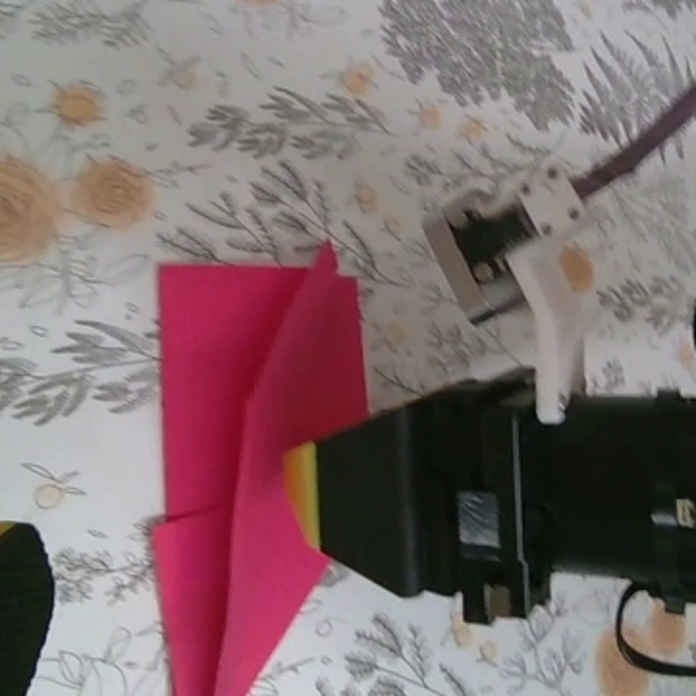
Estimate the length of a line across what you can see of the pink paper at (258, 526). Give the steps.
Physical size ≈ 16.0 cm
Edge pixels: (255, 677), (264, 266)
Size in the image = √((264 − 255)² + (677 − 266)²) = 411 px
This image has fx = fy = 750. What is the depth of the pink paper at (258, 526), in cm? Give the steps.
Distance = focal length × physical size / size in the image = 750 × 16.0 / 411 = 29.2 cm
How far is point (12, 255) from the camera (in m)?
0.271
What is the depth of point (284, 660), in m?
0.288
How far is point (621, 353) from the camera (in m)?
0.442
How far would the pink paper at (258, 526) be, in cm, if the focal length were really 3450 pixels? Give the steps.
Distance = focal length × physical size / size in the image = 3450 × 16.0 / 411 = 134.3 cm
